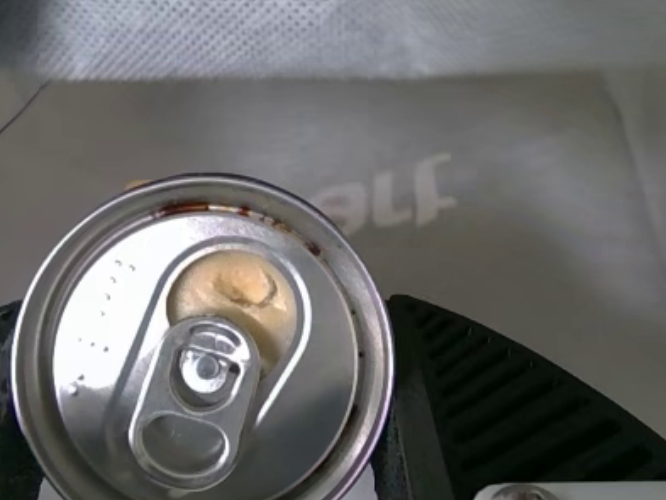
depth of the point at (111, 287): 4 inches
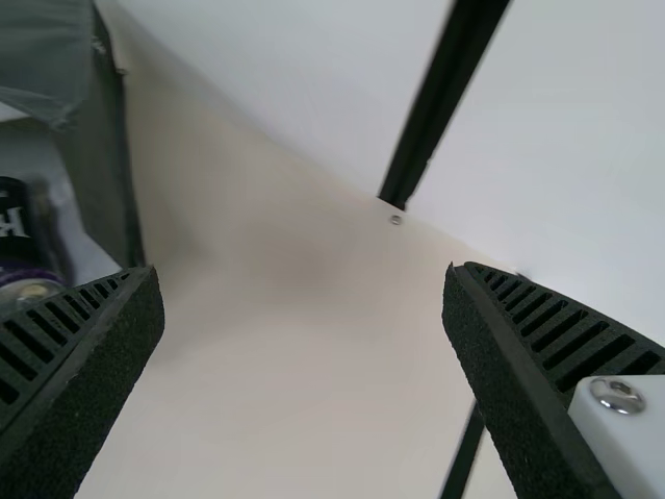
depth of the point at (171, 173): 19 inches
